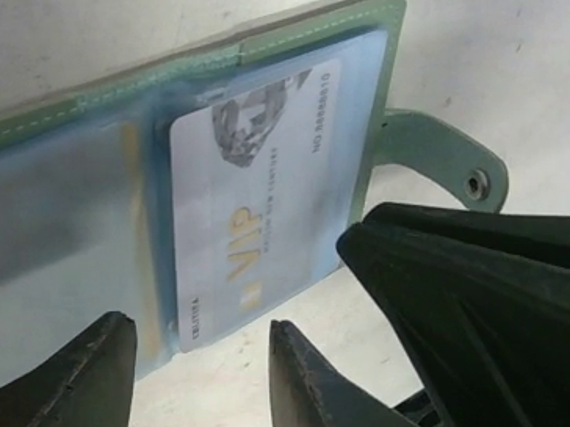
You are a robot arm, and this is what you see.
**Pixel (328, 147) from pixel (475, 5), distance? Use cm.**
7.3 centimeters

**Next, the distance between pixel (262, 118) and pixel (86, 72). Use cm.**
4.9 centimeters

**Work out how far pixel (262, 118) is from the camera's viewpoint. Use cm.**
17.8 centimeters

**Is pixel (475, 5) at a shallower depth than pixel (86, 72)? Return a boolean.**
False

**Is pixel (328, 147) nearer than 40 centimeters to the camera or not? Return a boolean.**
True

**I'd like the distance from the camera to pixel (501, 124). Use cm.**
29.0 centimeters

**Along the viewing direction, how far away is pixel (13, 285)? Use cm.**
15.9 centimeters

**What is the distance between the camera and pixel (273, 243)? Use cm.**
21.3 centimeters

